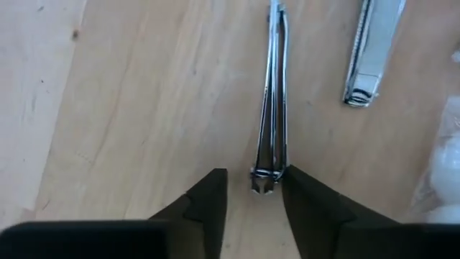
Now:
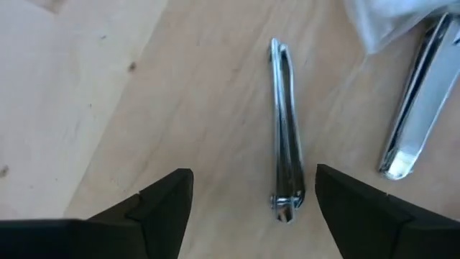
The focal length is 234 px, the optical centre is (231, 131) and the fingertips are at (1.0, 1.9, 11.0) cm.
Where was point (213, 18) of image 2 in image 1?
out of view
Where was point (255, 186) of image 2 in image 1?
[217, 141]
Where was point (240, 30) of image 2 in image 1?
out of view
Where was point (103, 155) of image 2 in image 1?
[63, 129]
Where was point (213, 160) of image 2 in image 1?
[170, 118]
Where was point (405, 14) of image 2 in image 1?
out of view
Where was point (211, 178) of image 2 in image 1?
[172, 138]
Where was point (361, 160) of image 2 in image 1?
[324, 91]
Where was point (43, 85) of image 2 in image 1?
out of view
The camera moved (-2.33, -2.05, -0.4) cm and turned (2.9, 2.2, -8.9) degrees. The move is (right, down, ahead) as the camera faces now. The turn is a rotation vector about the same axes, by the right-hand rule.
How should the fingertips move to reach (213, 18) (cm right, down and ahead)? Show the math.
Match in image 1: out of view, so can't triangulate
Depth by eye ≈ 11.5 cm
Right of the camera = (x − centre x) × depth ÷ focal length = (213 − 231) × 11.5 ÷ 234 = -0.9 cm
Down from the camera = (y − centre y) × depth ÷ focal length = (18 − 131) × 11.5 ÷ 234 = -5.6 cm
From the fingertips = (right, down, depth) − fingertips = (-0.9, -5.6, 11.5) − (1.0, 1.9, 11.0) = (-1.9, -7.5, 0.5) cm
Would the fingertips close on that exact spot? no
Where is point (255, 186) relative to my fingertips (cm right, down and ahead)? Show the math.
Match in image 1: (217, 141)
Lens distortion: small
Without the rotation = (217, 141) rotated by (-2.9, -2.2, 8.9) degrees = (206, 150)
Shift in x = 206 − 255 = -49 px
Pixels from centre = 206 − 231 = -25 px
Depth = (focal length × move right − pixels from centre × move ahead) ÷ shift = (234 × (-2.33) − (-25) × (-0.4)) ÷ (-49) = (-545.22 − 10) ÷ (-49) = -555.22 ÷ (-49) = 11.3 cm
Right of the camera = (x − centre x) × depth ÷ focal length = (255 − 231) × 11.3 ÷ 234 = 1.2 cm
Down from the camera = (y − centre y) × depth ÷ focal length = (186 − 131) × 11.3 ÷ 234 = 2.7 cm
From the fingertips = (right, down, depth) − fingertips = (1.2, 2.7, 11.3) − (1.0, 1.9, 11.0) = (0.2, 0.8, 0.3) cm
Would the fingertips close on that exact spot? yes
